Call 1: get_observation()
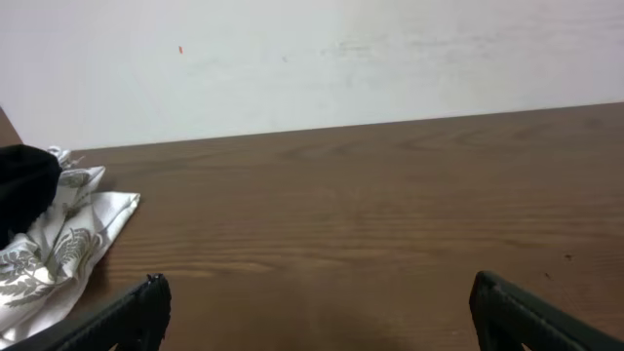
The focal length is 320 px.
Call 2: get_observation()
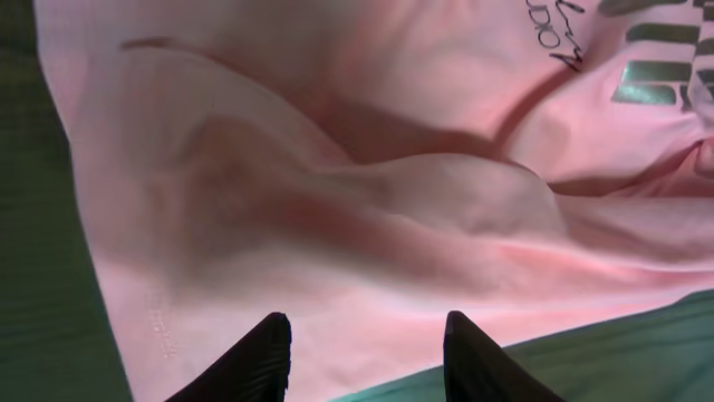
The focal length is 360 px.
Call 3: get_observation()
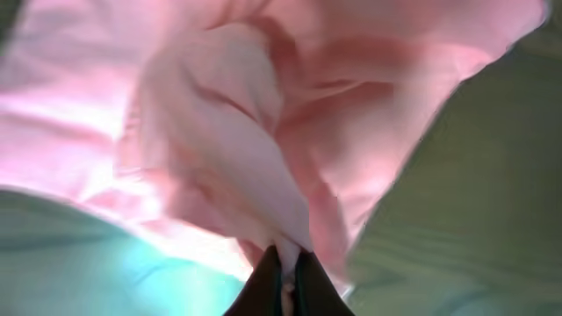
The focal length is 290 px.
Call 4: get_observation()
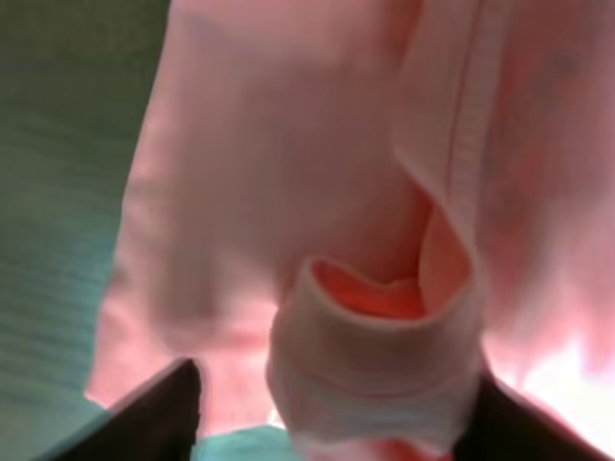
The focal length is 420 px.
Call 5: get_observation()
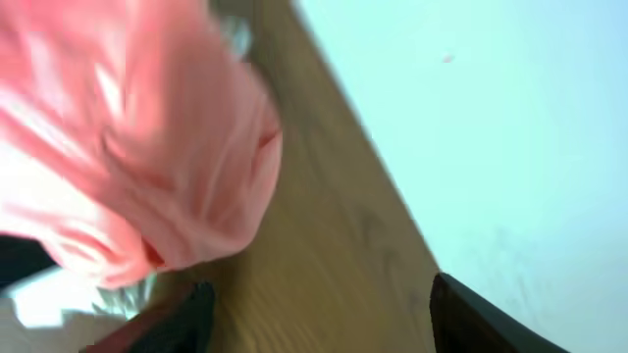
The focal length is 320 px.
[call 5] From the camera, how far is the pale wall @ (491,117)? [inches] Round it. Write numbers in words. sixteen inches
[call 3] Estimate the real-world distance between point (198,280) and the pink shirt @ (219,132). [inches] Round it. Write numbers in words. four inches
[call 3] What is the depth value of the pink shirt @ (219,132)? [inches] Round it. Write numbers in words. six inches
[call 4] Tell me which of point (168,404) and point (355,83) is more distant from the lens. point (355,83)
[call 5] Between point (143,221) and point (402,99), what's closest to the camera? point (143,221)
